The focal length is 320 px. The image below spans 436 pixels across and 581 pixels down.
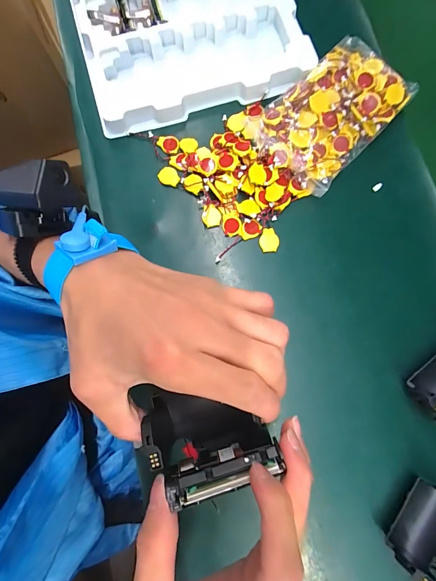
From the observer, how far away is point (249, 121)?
0.349 metres

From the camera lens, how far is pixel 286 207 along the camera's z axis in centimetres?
33.6

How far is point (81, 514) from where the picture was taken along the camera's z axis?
0.293 m

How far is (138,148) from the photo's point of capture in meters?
0.356

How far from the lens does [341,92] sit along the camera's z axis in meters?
0.328

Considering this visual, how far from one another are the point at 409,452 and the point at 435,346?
10.1cm

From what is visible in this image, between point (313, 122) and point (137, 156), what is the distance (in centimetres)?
19.0

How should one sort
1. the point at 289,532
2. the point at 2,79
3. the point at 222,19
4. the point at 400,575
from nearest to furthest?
the point at 289,532
the point at 400,575
the point at 222,19
the point at 2,79

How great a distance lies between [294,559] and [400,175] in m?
0.353

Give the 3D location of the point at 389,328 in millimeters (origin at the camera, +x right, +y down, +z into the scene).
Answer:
(167, 37, 310)

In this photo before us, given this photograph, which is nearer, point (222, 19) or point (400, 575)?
point (400, 575)

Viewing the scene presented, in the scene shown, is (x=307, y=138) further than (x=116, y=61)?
No

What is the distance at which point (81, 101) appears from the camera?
37.0 cm

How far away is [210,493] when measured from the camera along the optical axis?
173 mm

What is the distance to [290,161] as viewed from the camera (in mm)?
322

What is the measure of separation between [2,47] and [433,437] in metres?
0.624

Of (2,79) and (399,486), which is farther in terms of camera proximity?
(2,79)

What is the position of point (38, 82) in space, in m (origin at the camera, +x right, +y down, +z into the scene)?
(-0.243, -0.282, 0.431)

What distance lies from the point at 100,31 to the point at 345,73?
0.278 meters

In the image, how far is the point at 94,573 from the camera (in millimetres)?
718

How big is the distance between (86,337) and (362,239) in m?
0.283

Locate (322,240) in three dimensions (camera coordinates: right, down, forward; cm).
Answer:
(11.0, -5.2, 33.4)

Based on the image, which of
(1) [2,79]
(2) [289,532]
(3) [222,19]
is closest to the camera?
(2) [289,532]
